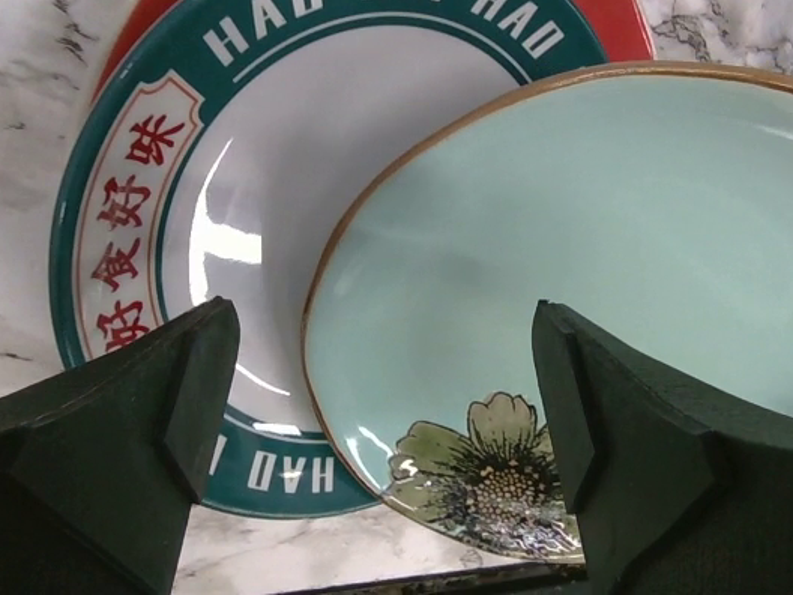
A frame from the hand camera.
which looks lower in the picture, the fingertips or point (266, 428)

Point (266, 428).

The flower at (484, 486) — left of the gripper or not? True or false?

False.

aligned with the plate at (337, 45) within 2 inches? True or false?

True.

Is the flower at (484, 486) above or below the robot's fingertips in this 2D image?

Below.

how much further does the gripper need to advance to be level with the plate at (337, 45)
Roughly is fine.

0.07 metres.

